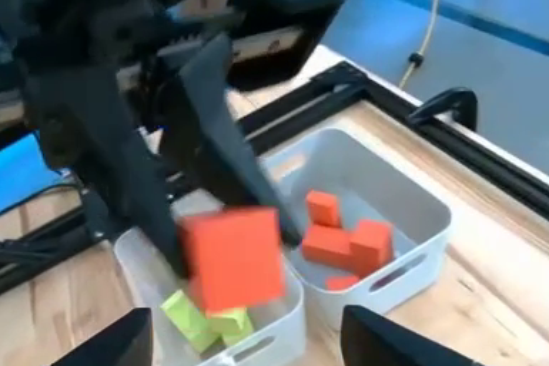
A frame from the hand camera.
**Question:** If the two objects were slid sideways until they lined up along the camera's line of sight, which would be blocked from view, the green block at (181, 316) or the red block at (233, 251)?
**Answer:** The green block

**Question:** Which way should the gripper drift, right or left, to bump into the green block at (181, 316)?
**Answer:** Left

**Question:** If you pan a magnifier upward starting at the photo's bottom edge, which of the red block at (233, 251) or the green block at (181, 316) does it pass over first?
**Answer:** The green block

